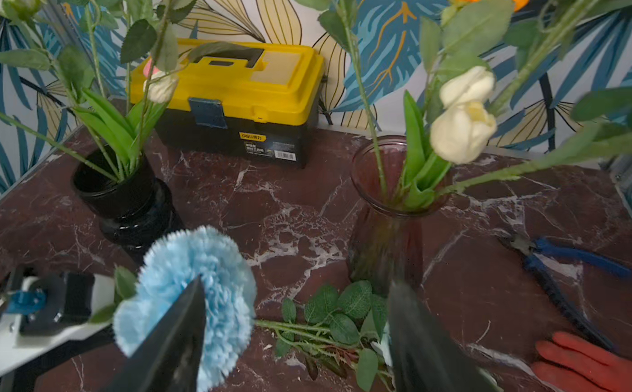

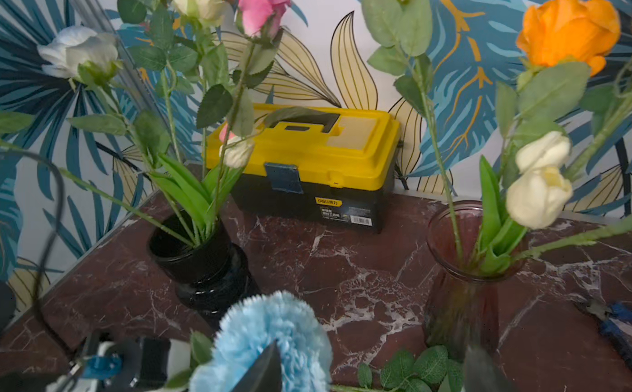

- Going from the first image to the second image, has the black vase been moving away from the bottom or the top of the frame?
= the top
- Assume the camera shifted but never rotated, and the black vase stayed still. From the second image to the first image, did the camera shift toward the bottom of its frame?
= yes
